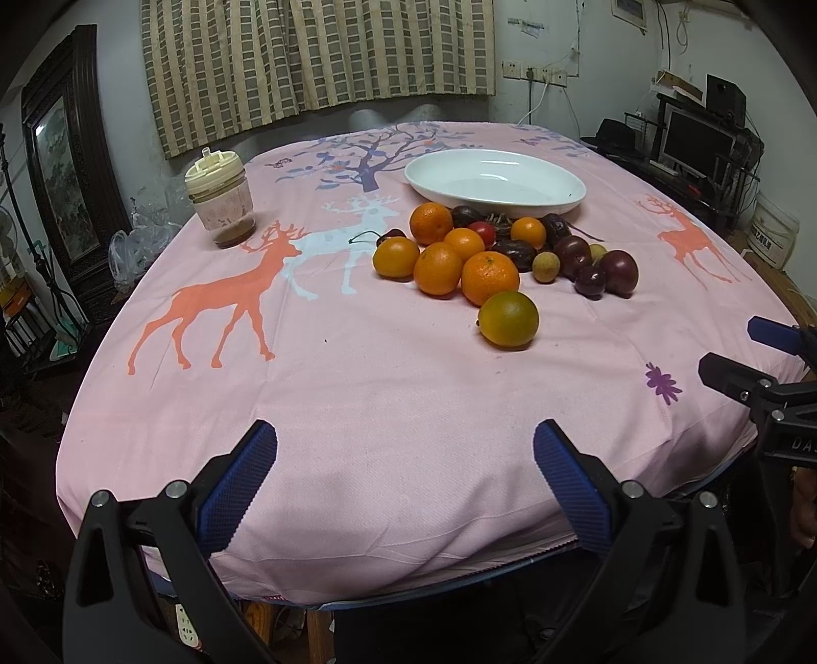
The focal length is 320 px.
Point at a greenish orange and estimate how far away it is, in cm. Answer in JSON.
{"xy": [508, 319], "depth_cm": 19.1}
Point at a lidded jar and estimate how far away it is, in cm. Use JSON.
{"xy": [221, 202], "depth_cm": 31.6}
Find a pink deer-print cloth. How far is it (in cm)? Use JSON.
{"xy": [358, 368], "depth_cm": 20.5}
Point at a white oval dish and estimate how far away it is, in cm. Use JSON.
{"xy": [496, 182], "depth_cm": 42.4}
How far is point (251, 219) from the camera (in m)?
0.371
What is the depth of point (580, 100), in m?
1.024
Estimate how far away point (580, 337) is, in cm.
20.0
